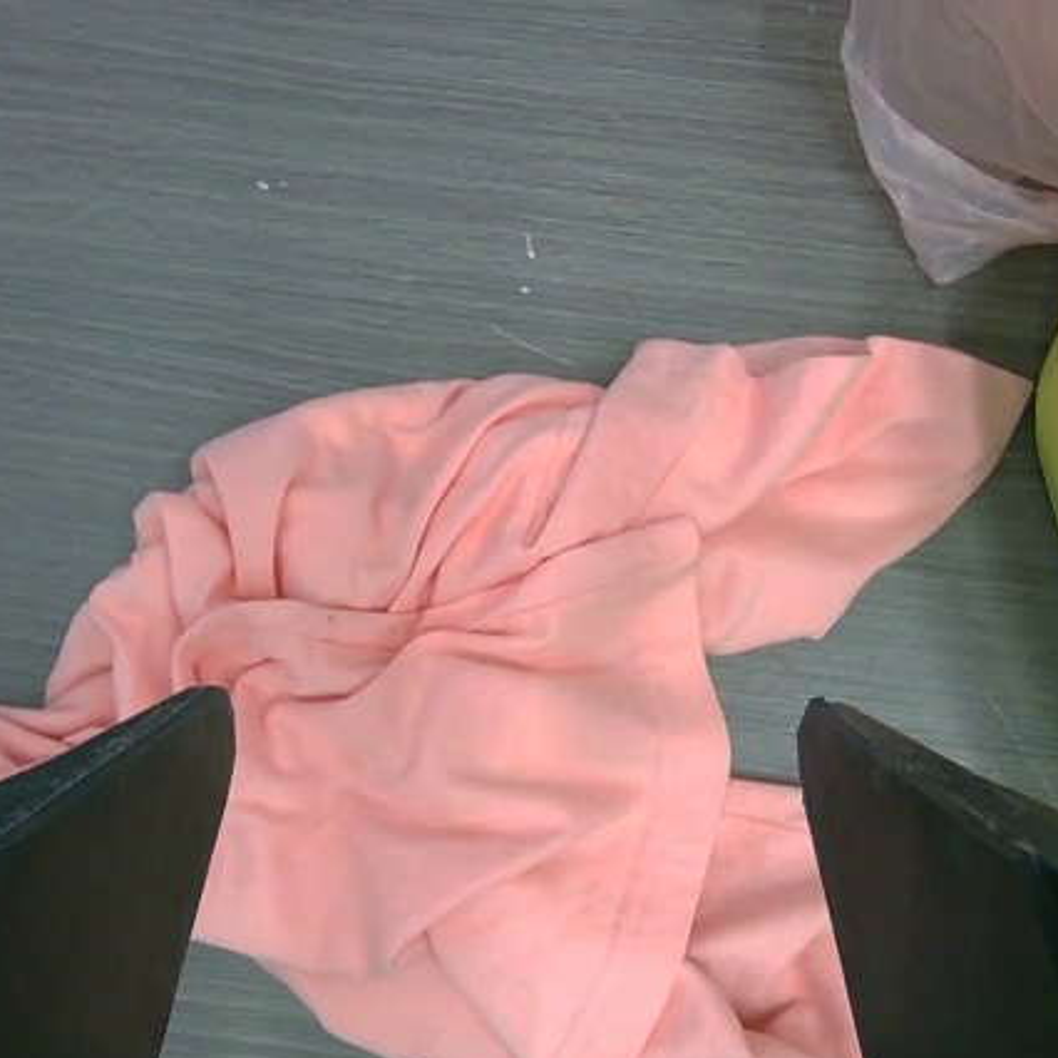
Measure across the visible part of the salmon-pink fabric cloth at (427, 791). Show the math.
Actual size ≈ 23.9 cm
Edges: (372, 1050), (518, 375)
Size in the image = sqrt((518 - 372)^2 + (1050 - 375)^2) = 691 px
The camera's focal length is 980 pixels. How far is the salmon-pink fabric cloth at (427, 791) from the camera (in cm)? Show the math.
Distance = focal length * actual size / size in the image = 980 * 23.9 / 691 = 33.9 cm
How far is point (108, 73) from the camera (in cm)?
38.7
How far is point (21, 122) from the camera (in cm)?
38.6
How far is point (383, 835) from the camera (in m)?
0.320
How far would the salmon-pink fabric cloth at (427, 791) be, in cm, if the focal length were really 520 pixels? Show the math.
Distance = focal length * actual size / size in the image = 520 * 23.9 / 691 = 18.0 cm
